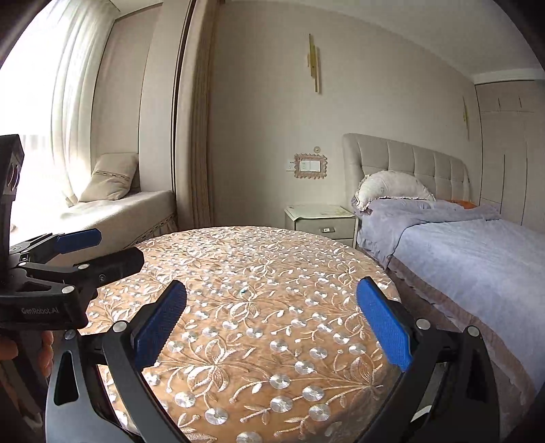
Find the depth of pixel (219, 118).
It's roughly 1423 mm from the lens.
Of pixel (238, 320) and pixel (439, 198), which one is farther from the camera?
Pixel (439, 198) sits farther back.
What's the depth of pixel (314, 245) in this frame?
Estimated at 638 mm.
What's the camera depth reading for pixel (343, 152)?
That's 1574 mm.
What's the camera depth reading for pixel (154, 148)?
1073 mm.
